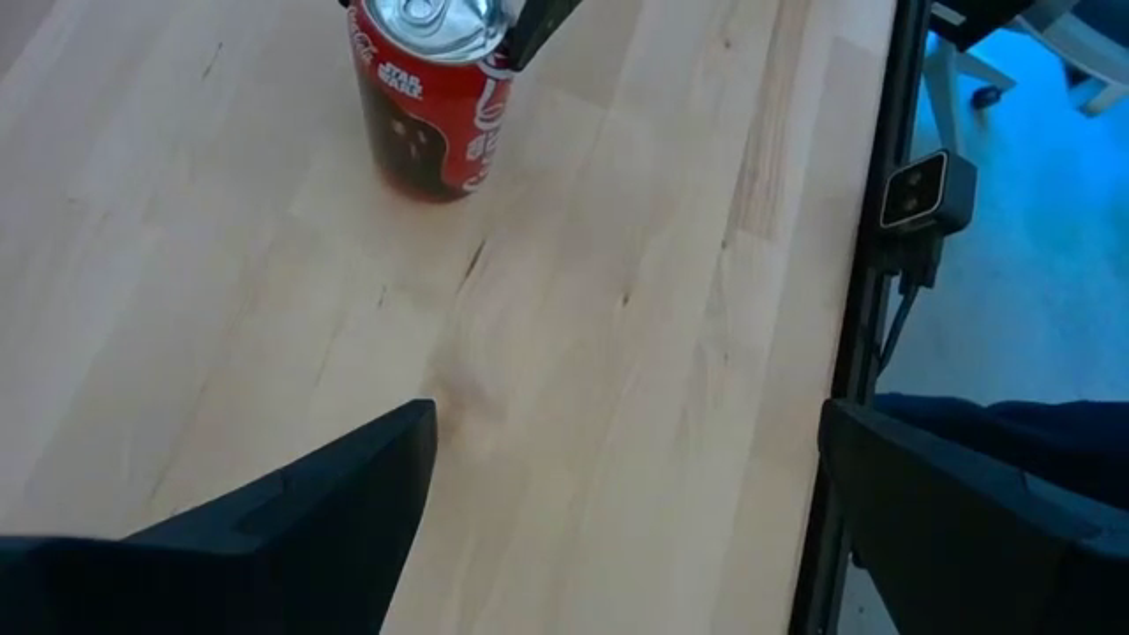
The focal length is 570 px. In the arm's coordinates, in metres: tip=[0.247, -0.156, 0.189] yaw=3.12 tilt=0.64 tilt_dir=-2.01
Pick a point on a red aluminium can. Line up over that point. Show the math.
Red aluminium can: pixel (433, 73)
Spot straight below the gripper: (478, 444)
Offset right in the picture ≈ -0.037 m
Offset up in the picture ≈ 0.129 m
Picture right, in the arm's axes = (cos(yaw), sin(yaw)) = (cos(3.12), sin(3.12)) = (-1.000, 0.022)
Picture up, in the arm's axes = (-sin(yaw), cos(yaw)) = (-0.022, -1.000)
Move = offset right × picture right + offset up × picture up = -0.037 × (-1.000, 0.022) + 0.129 × (-0.022, -1.000) = (0.034, -0.130) m
Target = tip + move = (0.247, -0.156) + (0.034, -0.130) = (0.281, -0.286) m
Length of the move = √(0.034² + (-0.130)²) = 0.134 m
Lined up before the move (within 0.02 m)? 0.134 ≥ 0.02, so no
